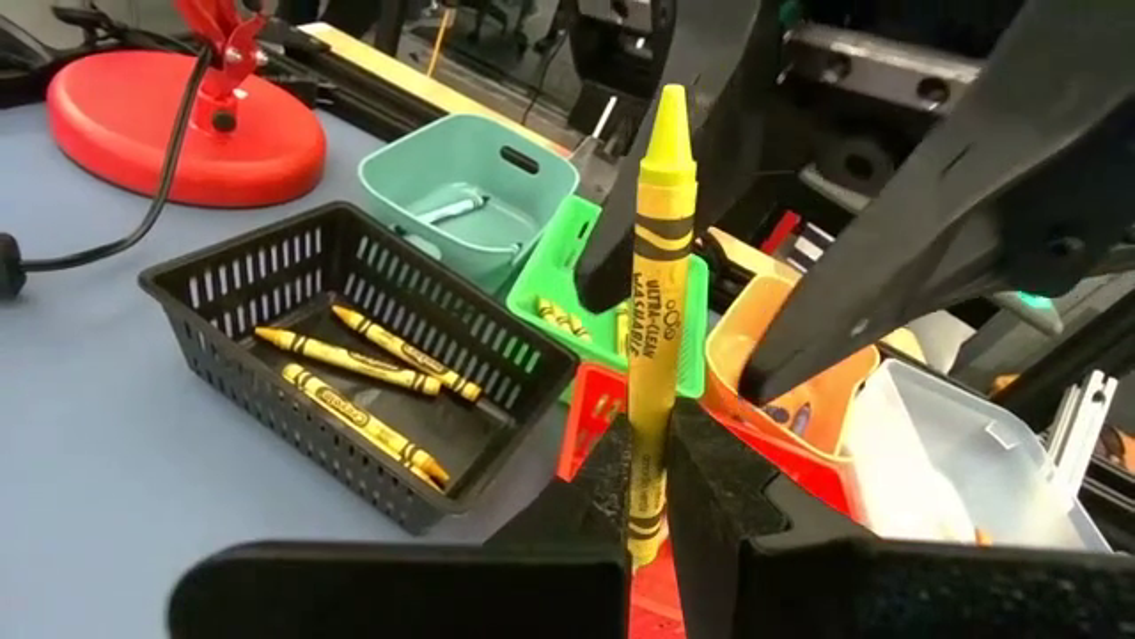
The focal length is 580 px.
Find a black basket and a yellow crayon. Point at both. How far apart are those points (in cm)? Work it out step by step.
Black basket: at (325, 258), depth ≈ 30.1 cm
Yellow crayon: at (376, 334), depth ≈ 30.2 cm
Difference across the image ≈ 4.8 cm
Depth difference = 30.2 - 30.1 = 0.1 cm
Distance = sqrt(difference across the image^2 + depth difference^2) = sqrt(4.8^2 + 0.1^2) = 4.8 cm
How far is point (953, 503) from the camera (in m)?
0.411
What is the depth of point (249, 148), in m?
0.346
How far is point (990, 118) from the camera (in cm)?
9.0
